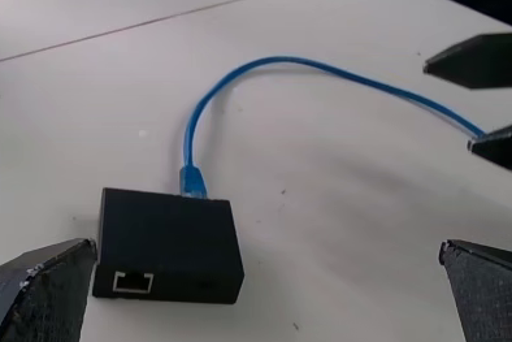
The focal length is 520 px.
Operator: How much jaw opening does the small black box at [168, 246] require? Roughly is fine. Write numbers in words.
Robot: Five centimetres
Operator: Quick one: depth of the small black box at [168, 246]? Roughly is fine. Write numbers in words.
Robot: Nineteen centimetres
